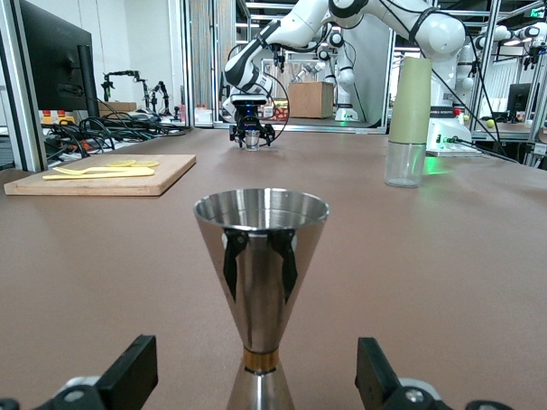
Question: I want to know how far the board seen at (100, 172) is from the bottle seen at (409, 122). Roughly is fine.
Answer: Around 565 mm.

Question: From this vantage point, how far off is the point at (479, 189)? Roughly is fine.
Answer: Around 669 mm.

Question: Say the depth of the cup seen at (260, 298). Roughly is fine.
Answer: Around 120 mm.

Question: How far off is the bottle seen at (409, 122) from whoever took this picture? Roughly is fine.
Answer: Around 636 mm.

